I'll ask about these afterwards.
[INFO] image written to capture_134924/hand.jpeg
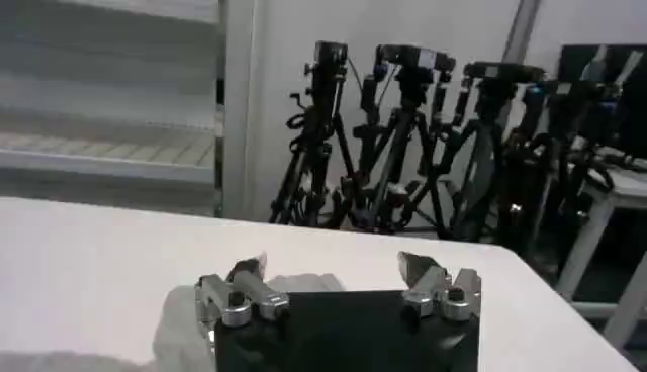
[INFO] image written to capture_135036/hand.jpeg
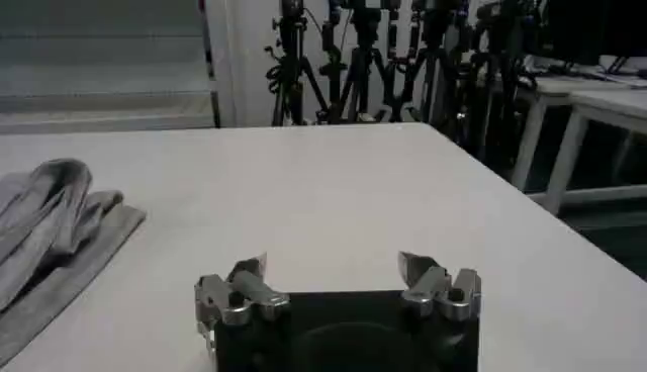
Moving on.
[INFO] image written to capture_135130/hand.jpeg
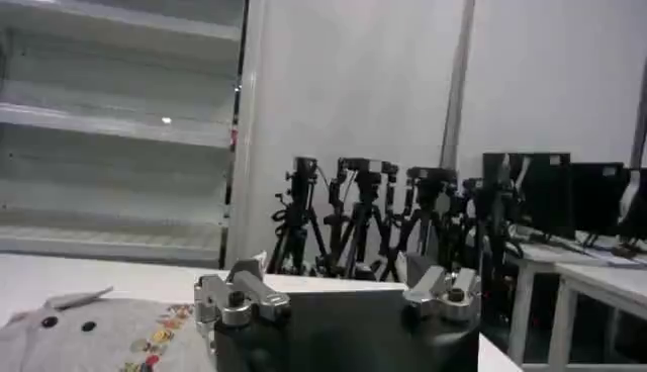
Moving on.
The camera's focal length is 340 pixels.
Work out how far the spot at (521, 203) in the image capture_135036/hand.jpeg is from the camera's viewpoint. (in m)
0.407
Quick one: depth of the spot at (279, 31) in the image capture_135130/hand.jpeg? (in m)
1.648
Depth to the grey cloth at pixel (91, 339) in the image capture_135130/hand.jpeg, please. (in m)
0.402
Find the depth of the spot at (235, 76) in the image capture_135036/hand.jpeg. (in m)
1.461
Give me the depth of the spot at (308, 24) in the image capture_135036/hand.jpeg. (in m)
1.493
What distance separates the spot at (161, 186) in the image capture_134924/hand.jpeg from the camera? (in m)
1.056
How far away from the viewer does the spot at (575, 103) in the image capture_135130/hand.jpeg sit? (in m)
1.988
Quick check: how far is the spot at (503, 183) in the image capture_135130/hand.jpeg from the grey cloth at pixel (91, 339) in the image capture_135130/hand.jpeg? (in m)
1.384
